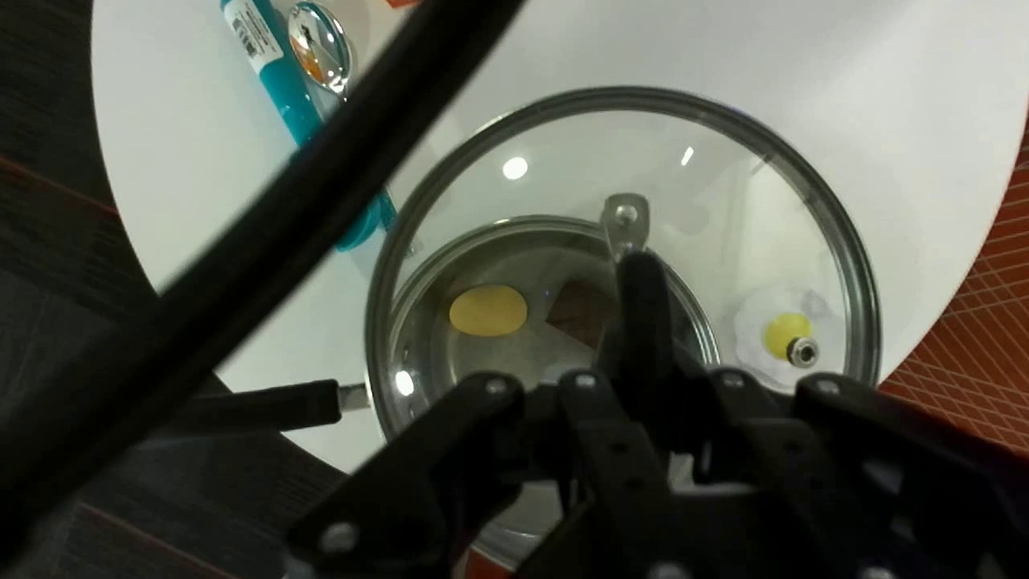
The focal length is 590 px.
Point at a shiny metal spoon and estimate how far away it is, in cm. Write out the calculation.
Position in the image: (319, 43)
Endpoints: (299, 62), (347, 38)
Apparent size = sqrt((347 - 299)^2 + (62 - 38)^2) = 54 px
Real size ≈ 3.4 cm
Depth = focal length * real size / apparent size = 590 * 3.4 / 54 = 37.1 cm
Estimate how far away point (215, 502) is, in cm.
125.0
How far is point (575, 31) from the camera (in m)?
0.38
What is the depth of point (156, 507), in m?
1.26
